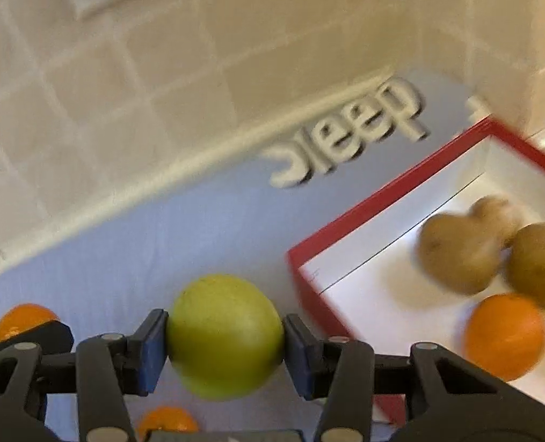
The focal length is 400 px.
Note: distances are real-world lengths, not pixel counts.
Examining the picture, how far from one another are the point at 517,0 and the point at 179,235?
1.209 ft

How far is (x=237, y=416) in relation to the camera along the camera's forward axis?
0.252 meters

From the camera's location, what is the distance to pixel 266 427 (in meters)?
0.243

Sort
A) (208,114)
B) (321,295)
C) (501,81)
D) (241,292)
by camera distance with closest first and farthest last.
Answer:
(241,292) < (321,295) < (501,81) < (208,114)

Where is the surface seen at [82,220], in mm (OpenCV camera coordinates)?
(-201, 0, 391)

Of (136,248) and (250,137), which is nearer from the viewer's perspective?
(136,248)

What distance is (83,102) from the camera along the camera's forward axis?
0.321 meters

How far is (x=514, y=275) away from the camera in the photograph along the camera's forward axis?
0.808ft

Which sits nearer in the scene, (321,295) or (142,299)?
(321,295)

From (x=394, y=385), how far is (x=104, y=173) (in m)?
0.362

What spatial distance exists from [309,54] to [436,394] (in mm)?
386

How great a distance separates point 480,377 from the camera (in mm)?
73

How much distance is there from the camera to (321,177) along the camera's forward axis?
379 mm

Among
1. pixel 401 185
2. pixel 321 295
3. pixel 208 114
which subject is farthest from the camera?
pixel 208 114

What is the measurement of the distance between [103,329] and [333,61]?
356 millimetres

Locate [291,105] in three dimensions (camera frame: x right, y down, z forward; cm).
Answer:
(2.2, -12.6, 42.5)

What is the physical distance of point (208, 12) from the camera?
0.320 meters

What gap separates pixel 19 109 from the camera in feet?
0.965

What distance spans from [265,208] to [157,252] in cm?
10.8

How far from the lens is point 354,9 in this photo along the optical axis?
37.8cm

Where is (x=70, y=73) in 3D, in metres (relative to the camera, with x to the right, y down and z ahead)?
(-0.172, -0.130, 0.298)

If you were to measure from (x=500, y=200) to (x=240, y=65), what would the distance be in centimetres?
26.6
